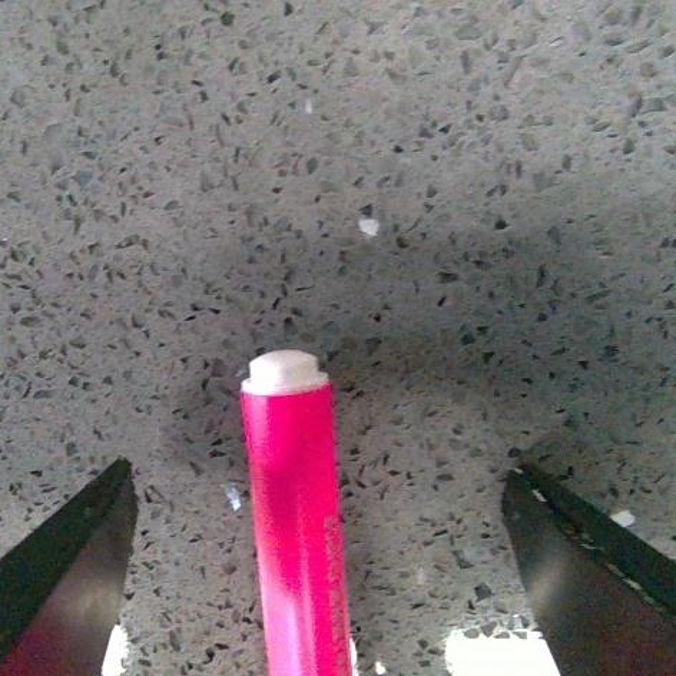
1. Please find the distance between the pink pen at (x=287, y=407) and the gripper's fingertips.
Looks like 1.6cm.
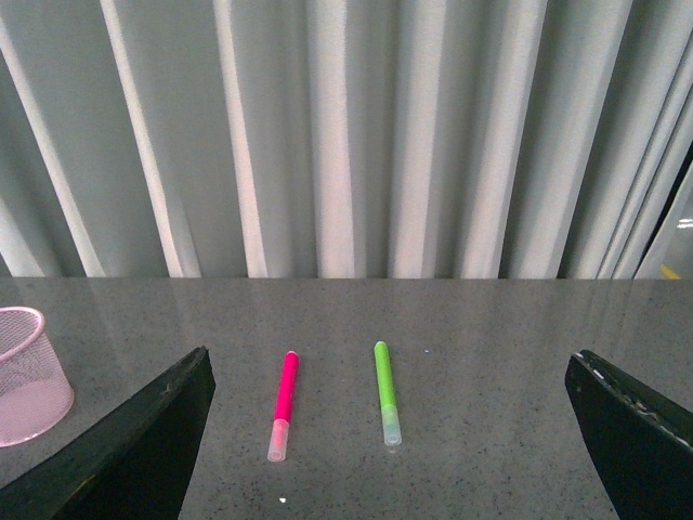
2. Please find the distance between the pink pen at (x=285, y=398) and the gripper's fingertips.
Looks like 36.0cm.
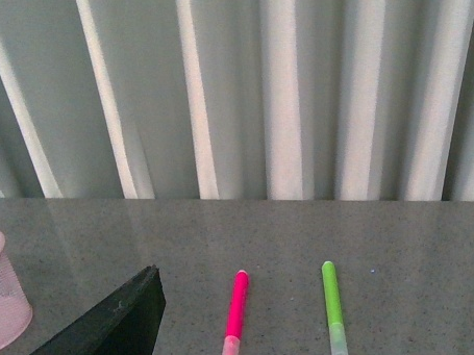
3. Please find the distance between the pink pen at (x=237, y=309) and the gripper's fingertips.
Looks like 36.3cm.
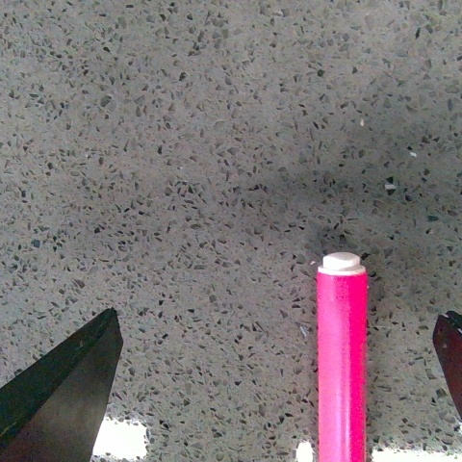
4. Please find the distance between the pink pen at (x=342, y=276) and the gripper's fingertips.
Looks like 3.1cm.
